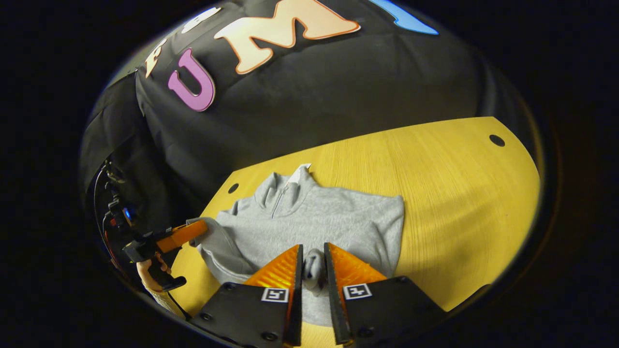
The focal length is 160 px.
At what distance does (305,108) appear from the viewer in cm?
40.7

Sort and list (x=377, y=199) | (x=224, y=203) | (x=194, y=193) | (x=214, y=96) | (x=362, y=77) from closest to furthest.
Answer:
(x=377, y=199), (x=362, y=77), (x=214, y=96), (x=224, y=203), (x=194, y=193)

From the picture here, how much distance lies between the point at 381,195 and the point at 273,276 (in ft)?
0.71

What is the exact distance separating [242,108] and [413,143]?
0.52 metres

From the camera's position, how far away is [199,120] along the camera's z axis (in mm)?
485

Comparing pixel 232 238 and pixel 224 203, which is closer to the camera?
pixel 232 238

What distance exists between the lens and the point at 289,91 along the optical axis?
0.37 meters

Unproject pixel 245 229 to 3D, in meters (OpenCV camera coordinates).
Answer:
(-0.146, 0.131, 0.312)

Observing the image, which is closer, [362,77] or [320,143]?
[362,77]

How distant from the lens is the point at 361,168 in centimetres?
33.2

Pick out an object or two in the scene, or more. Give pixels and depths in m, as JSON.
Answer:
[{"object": "garment", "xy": [319, 222], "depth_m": 0.251}]

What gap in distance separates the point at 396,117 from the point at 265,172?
0.47m

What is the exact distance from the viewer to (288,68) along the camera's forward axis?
0.31 m

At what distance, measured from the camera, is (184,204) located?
752 mm

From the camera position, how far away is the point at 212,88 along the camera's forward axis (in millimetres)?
363

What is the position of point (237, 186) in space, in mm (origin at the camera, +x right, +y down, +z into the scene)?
(-285, 39, 565)

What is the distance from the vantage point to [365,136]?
421 millimetres

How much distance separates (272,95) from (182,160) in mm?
700
